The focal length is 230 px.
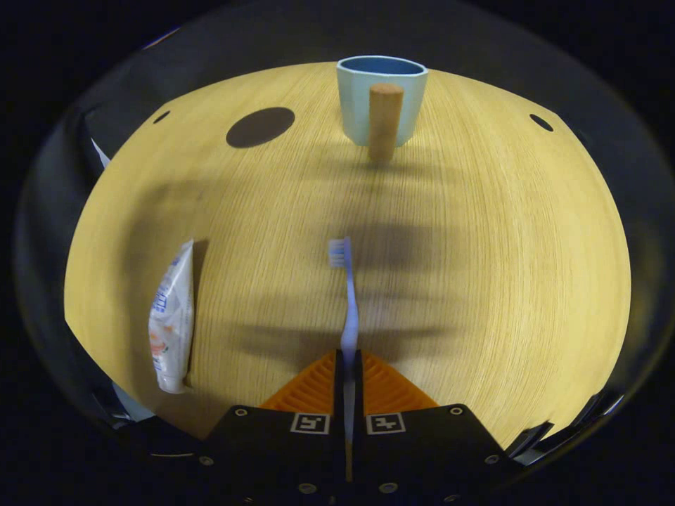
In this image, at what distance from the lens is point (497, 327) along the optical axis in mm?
151

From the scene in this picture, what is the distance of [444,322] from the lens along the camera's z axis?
6.26 inches

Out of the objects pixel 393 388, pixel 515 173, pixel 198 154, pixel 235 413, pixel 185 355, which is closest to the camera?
pixel 235 413

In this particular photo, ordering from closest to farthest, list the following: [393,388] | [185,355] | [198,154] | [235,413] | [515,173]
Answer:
1. [235,413]
2. [393,388]
3. [185,355]
4. [515,173]
5. [198,154]

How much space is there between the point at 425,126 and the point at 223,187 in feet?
0.83

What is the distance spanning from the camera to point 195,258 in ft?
0.65

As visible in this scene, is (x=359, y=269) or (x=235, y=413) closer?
(x=235, y=413)

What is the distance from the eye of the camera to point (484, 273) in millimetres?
167

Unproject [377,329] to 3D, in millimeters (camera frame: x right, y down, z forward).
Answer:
(30, 66, 163)

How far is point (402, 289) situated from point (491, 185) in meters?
0.16

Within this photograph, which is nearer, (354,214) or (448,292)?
(448,292)

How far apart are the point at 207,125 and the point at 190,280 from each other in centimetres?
30.6

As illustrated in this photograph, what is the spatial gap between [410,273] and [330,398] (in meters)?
0.12

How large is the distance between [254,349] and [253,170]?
20.5 cm

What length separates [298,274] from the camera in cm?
18.3

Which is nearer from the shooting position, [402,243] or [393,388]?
[393,388]

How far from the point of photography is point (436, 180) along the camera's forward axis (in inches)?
7.80

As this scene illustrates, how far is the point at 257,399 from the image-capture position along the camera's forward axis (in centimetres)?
15.2

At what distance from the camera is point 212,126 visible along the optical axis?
271 millimetres

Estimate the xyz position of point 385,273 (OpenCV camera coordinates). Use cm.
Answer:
(3.8, 1.9, 17.6)

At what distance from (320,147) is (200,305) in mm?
221

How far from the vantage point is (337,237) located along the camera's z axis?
0.620ft

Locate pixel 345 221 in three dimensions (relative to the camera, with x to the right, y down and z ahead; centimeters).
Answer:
(0.7, -3.1, 19.3)
